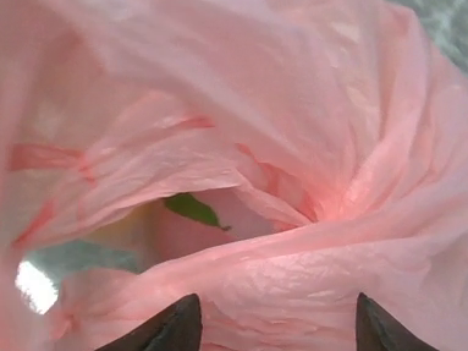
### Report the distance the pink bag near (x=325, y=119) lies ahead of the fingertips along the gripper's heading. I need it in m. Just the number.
0.060

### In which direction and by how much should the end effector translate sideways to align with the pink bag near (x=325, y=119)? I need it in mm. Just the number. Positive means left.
-16

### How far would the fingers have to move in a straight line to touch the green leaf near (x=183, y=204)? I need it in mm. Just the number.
132

